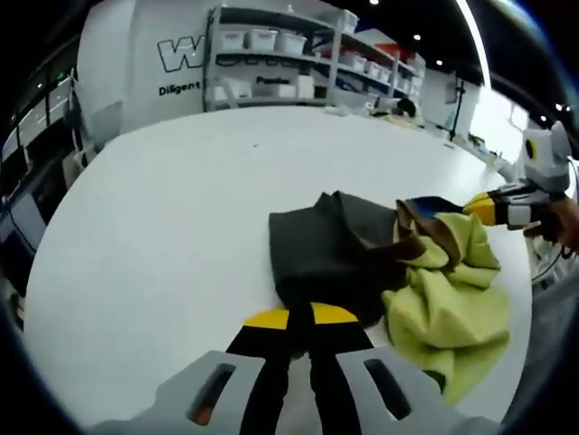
[INFO] the table at (181,208) distance to camera: 19.7 centimeters
[INFO] the bunched garment at (434,290) depth from viewpoint: 9.6 centimeters
[INFO] farther one between the point at (254,313) and the point at (254,226): the point at (254,226)
[INFO] the point at (327,77) z-depth: 251.9 centimeters
[INFO] greater camera distance (the point at (388,83), the point at (332,82)): the point at (388,83)
